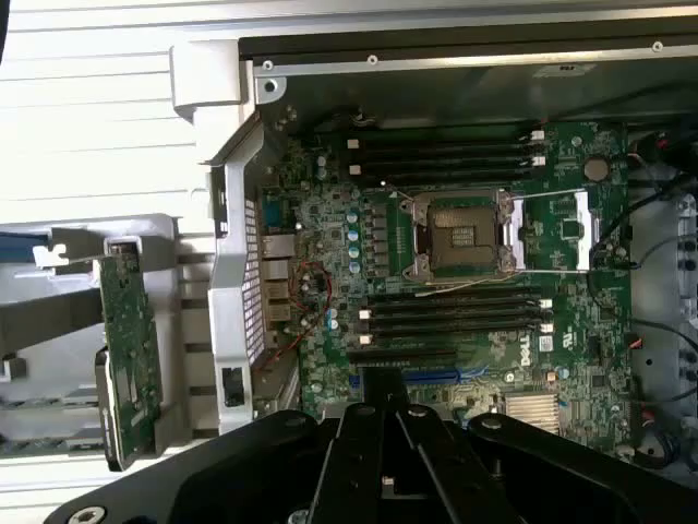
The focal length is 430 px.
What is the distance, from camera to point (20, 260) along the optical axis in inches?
12.18

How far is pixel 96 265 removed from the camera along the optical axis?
294 mm

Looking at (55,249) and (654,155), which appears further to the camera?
(654,155)

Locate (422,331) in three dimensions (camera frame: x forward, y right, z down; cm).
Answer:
(35.8, 6.2, 5.3)

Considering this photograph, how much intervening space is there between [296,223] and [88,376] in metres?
0.230

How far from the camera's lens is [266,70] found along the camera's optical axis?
20.3 centimetres

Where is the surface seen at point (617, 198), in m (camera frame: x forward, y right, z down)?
(0.354, 0.224, -0.057)

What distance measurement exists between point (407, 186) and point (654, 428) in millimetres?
299

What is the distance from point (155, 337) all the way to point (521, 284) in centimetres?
31.1

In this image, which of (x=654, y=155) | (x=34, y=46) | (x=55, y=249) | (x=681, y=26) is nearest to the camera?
(x=681, y=26)

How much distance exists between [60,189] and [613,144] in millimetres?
476

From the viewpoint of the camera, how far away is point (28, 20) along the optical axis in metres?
0.368

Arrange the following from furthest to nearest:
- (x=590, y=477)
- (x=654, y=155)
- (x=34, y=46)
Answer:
(x=34, y=46) > (x=654, y=155) > (x=590, y=477)

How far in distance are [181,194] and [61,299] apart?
0.412 feet

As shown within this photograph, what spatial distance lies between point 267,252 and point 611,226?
0.277 metres

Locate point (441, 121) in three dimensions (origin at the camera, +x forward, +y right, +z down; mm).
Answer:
(343, 74, -116)

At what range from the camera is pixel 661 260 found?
37.0 centimetres

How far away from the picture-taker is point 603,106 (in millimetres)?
318

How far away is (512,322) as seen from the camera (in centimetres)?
35.6

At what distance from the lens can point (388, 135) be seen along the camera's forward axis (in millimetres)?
352

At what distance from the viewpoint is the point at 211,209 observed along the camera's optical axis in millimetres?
222
